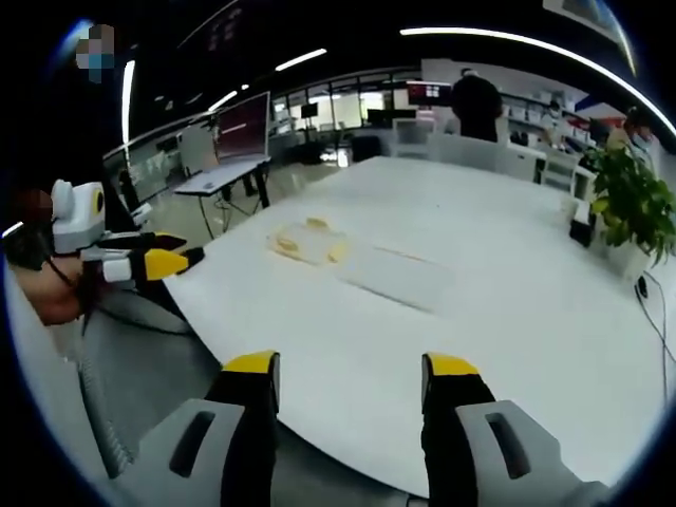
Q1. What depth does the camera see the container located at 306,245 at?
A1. 47.0 cm or so.

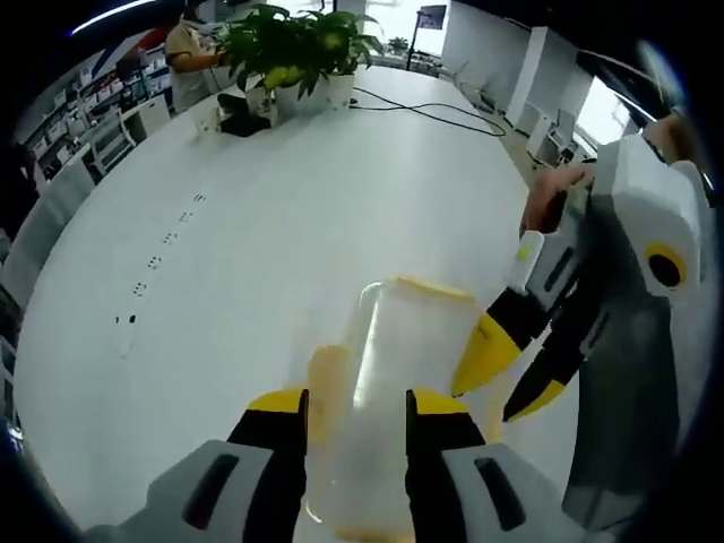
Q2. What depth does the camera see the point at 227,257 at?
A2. 24.6 cm or so.

